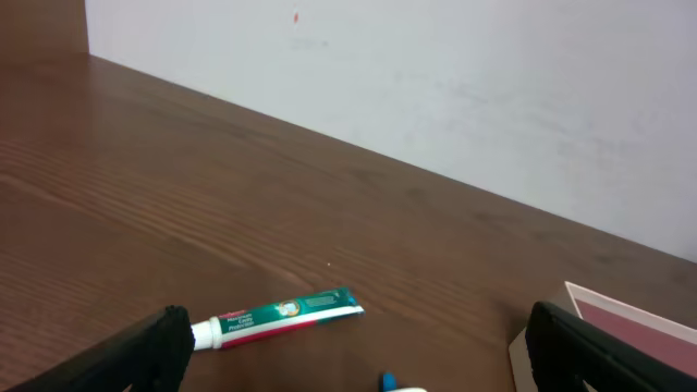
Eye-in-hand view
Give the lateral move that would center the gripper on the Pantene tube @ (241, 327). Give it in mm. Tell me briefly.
Looks like 78 millimeters to the left.

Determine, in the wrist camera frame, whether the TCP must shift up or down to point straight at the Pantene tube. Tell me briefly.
Go down to aim at the Pantene tube.

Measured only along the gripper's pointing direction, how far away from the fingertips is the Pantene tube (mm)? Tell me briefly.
113 millimeters more.

